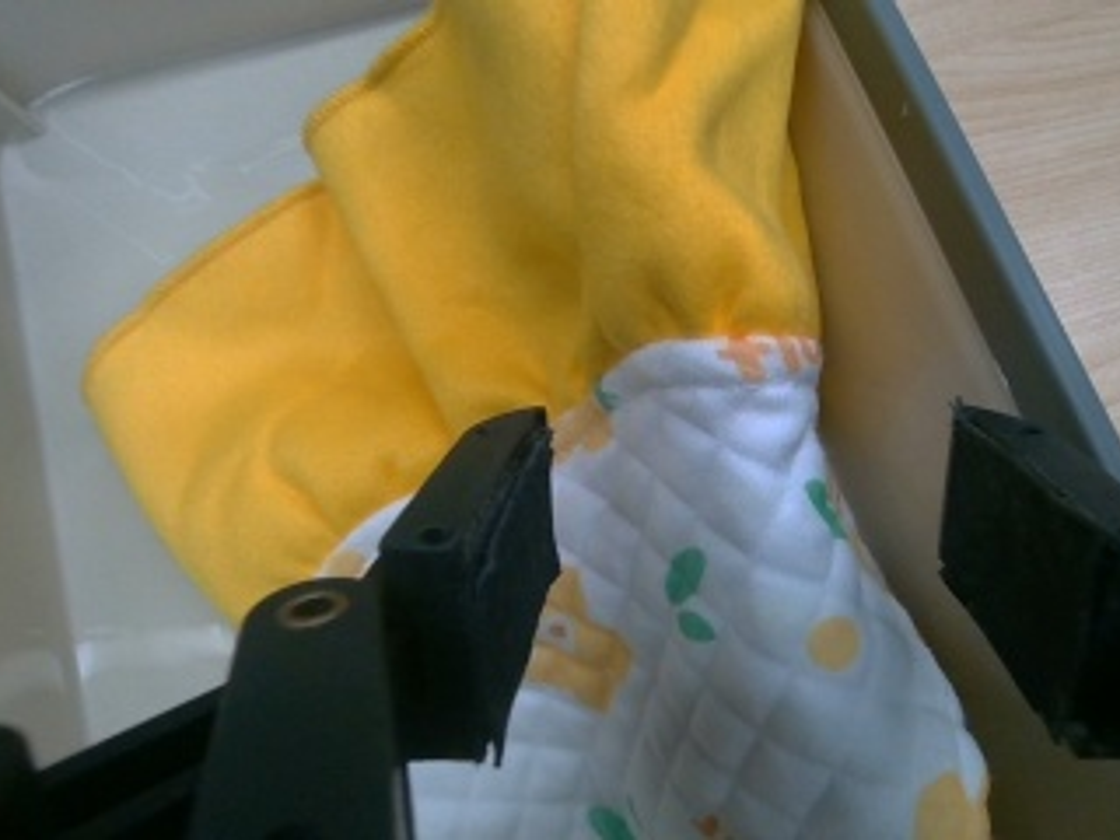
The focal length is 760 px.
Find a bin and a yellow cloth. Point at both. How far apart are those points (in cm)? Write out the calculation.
Bin: pixel (117, 110), depth ≈ 19.9 cm
Yellow cloth: pixel (544, 218), depth ≈ 11.5 cm
Offset across the image ≈ 13.7 cm
Depth offset = 19.9 - 11.5 = 8.4 cm
Total distance = √(offset across the image² + depth offset²) = √(13.7² + 8.4²) = 16.1 cm
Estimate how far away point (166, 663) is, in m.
0.166
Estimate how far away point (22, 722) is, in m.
0.149
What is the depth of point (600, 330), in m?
0.111
